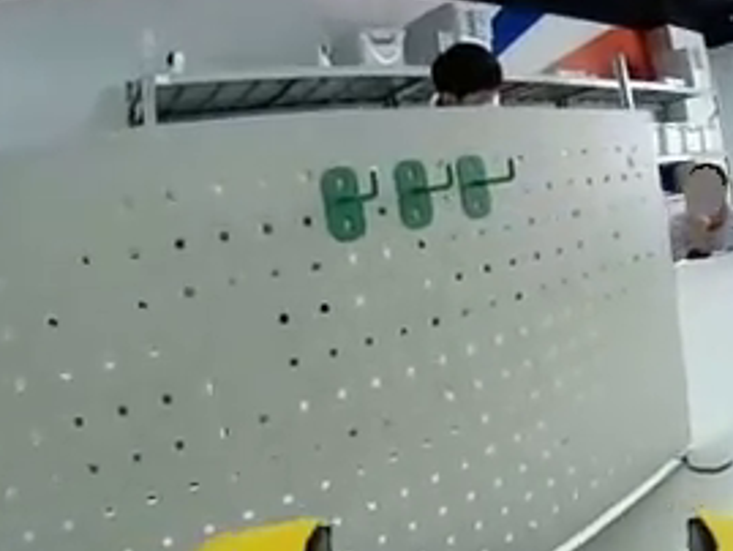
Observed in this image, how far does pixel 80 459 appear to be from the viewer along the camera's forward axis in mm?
268

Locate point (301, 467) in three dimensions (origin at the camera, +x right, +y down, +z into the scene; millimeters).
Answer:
(-42, 112, 327)

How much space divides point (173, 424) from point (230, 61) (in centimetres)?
284.0

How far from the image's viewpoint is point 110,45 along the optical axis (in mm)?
2514

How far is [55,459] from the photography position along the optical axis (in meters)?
0.261

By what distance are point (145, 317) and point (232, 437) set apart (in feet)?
0.264

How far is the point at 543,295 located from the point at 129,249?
0.296 metres

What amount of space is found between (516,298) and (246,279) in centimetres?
20.1

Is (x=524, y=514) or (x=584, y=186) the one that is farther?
(x=584, y=186)

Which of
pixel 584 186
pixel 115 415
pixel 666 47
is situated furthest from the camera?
pixel 666 47

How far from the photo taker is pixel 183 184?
0.986ft

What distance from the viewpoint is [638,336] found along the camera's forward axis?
48.6cm

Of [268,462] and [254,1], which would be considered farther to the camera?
[254,1]

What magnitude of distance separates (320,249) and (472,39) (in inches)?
123.16

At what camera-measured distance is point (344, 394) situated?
34.4 centimetres

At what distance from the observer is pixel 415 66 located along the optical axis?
2.953 metres

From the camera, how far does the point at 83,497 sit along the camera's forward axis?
26.6 cm

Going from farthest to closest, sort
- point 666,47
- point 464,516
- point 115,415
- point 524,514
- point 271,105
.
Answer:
point 666,47 > point 271,105 > point 524,514 > point 464,516 > point 115,415

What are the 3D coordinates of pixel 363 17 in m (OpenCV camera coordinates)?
(-0.072, -1.500, 3.175)

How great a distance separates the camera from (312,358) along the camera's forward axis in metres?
0.334

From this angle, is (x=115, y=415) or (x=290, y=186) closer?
(x=115, y=415)

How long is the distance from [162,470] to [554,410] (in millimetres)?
295

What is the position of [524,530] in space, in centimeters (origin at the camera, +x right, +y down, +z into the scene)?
(11.5, 20.1, 41.0)
